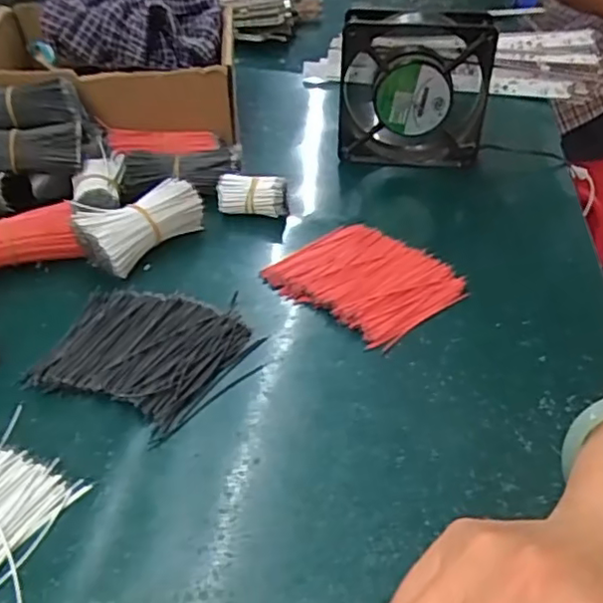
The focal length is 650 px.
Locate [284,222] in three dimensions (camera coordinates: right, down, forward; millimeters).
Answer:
(-13, -60, 491)

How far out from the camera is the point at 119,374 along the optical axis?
0.357 m

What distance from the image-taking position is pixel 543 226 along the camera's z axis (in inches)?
18.97

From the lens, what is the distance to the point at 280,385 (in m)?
0.359

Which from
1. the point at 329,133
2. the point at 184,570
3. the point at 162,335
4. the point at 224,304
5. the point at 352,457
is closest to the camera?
the point at 184,570

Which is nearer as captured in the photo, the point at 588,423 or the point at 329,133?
the point at 588,423

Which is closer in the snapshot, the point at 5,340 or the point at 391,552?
the point at 391,552

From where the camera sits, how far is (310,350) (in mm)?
381

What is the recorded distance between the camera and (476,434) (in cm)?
33.5

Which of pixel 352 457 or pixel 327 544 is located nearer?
pixel 327 544

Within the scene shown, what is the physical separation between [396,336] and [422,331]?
0.68 inches

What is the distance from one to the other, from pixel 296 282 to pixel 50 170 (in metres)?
0.220

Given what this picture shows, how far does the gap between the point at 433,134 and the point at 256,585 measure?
0.404 meters

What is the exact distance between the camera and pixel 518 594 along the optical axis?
0.186 m

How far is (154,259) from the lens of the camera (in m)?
0.458

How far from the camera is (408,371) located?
371 mm

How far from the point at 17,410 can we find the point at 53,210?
6.25 inches

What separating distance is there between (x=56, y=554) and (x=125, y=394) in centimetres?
9.0

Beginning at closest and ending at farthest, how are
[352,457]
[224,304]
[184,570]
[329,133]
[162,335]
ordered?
[184,570], [352,457], [162,335], [224,304], [329,133]

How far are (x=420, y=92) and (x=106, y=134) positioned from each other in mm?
259

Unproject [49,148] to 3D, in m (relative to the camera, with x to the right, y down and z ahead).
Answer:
(-0.192, -0.116, 0.490)

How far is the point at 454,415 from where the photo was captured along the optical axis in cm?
34.5

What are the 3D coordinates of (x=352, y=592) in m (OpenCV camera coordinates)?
(0.021, 0.121, 0.267)
